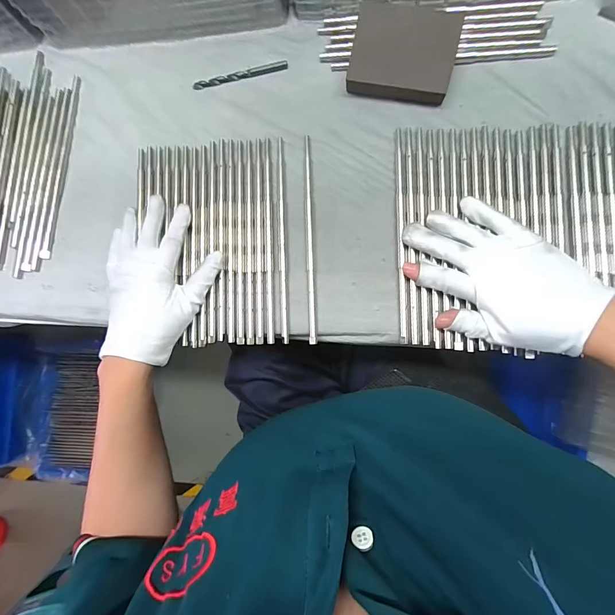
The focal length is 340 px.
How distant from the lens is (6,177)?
384 millimetres

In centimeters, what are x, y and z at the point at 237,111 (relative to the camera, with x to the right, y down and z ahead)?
(-7.6, -21.3, 36.8)

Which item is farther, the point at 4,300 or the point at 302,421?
the point at 4,300

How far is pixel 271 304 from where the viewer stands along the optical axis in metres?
0.342

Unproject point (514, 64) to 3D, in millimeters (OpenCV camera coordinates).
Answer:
(202, -237, 331)

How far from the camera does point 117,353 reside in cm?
31.4

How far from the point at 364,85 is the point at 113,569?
483 mm

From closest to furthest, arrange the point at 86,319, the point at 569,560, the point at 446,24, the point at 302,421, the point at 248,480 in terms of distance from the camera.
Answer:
the point at 569,560 < the point at 248,480 < the point at 302,421 < the point at 446,24 < the point at 86,319

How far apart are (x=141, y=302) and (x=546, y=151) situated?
0.407 meters

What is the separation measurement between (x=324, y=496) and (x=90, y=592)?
0.699 feet

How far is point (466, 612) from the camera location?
135 millimetres

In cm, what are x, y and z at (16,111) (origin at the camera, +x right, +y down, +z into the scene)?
(-33.6, -22.6, 39.1)

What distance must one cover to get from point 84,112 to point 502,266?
18.83 inches

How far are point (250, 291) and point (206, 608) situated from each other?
24.2 centimetres

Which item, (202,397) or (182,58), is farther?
(202,397)

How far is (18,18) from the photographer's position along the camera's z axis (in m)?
0.371

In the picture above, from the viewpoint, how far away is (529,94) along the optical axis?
0.327 metres

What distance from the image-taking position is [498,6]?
0.334m

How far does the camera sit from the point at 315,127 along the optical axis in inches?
13.95

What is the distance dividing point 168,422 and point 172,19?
3.423ft

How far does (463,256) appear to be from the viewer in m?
0.299

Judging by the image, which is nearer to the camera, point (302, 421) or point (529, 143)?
point (302, 421)

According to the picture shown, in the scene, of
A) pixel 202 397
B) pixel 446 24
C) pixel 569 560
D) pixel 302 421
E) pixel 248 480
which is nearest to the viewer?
pixel 569 560
